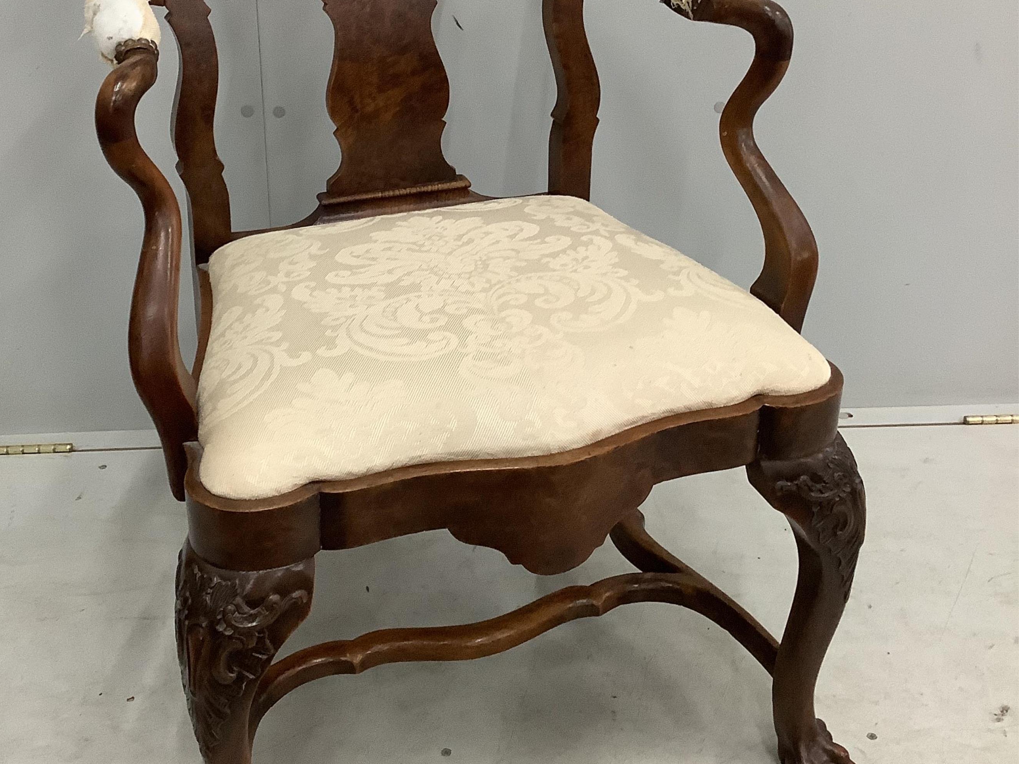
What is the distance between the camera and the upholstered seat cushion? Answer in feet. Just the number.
4.5
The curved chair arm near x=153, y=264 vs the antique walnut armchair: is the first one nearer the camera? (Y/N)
Y
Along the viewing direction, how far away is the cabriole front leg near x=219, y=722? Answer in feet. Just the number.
4.4
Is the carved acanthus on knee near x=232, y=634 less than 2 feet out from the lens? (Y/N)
N
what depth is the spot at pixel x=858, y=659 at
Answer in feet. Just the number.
5.8
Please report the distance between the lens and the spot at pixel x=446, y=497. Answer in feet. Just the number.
4.4
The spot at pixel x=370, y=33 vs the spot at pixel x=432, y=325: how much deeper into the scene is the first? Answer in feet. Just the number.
1.1
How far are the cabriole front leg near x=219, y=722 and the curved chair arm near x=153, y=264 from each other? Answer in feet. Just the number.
1.2
